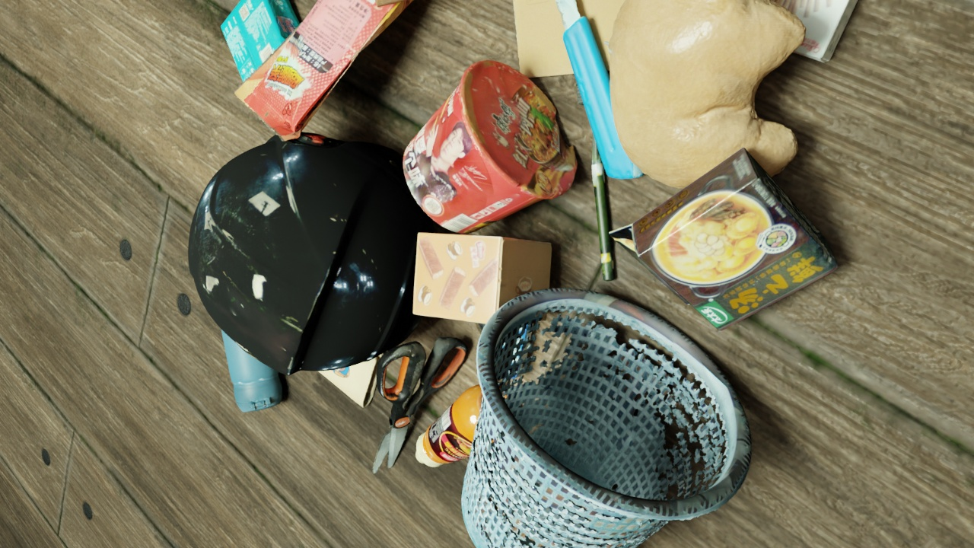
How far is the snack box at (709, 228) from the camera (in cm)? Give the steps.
Endpoints: (610, 232), (836, 267)
Real size ≈ 17.7 cm
Apparent size = √((836 - 610)² + (267 - 232)²) = 229 px
Focal length ≈ 700 px
Depth = focal length · real size / apparent size = 700 · 17.7 / 229 = 54.1 cm
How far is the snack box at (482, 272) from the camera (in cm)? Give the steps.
Endpoints: (414, 276), (549, 285)
Real size ≈ 12.7 cm
Apparent size = √((549 - 414)² + (285 - 276)²) = 135 px
Depth = focal length · real size / apparent size = 700 · 12.7 / 135 = 65.9 cm
